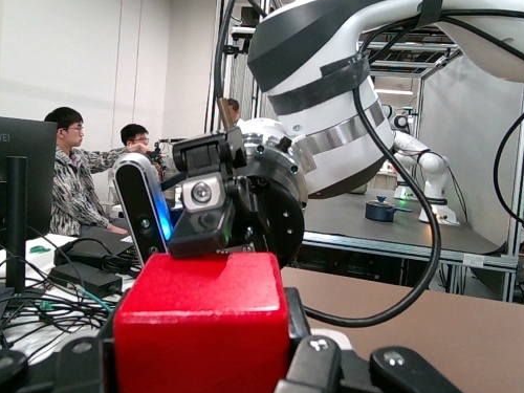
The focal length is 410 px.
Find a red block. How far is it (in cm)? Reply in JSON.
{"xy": [201, 324], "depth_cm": 11.1}
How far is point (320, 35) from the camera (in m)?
0.340
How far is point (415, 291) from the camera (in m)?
0.312
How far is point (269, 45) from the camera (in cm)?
35.2
